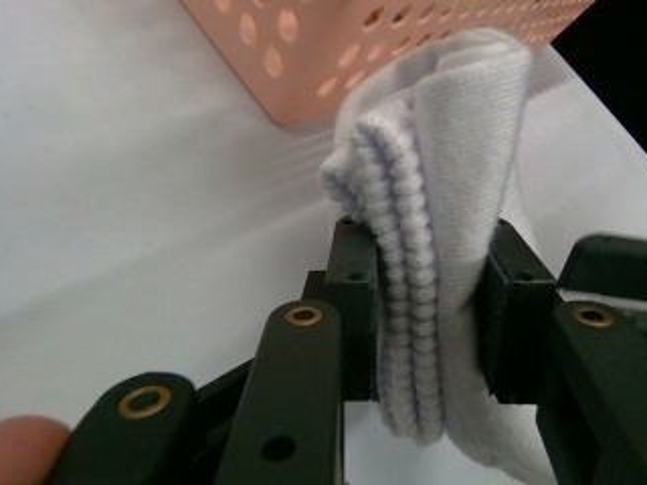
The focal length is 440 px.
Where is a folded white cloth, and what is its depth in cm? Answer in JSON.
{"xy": [443, 233], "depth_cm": 9.0}
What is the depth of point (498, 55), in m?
0.083
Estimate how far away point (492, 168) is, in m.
0.086
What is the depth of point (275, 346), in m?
0.064
